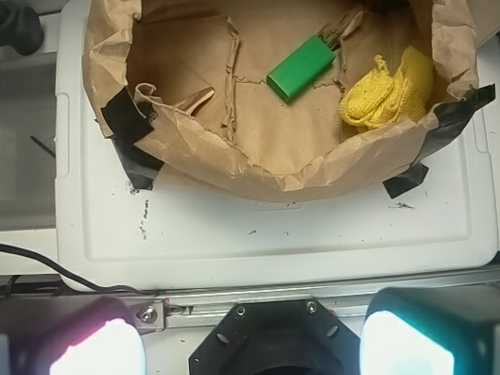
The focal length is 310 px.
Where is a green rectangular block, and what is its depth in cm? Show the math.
Pixel: (307, 61)
Edges: (274, 90), (326, 45)
Span in the image = sqrt((326 - 274)^2 + (90 - 45)^2) = 69 px
Real span ≈ 6.4 cm
Distance = focal length * real span / span in the image = 310 * 6.4 / 69 = 28.8 cm
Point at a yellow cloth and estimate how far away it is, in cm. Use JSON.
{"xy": [379, 98], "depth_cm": 24.7}
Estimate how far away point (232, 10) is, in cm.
29.5
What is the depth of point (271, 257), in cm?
28.1
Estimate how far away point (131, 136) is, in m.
0.18
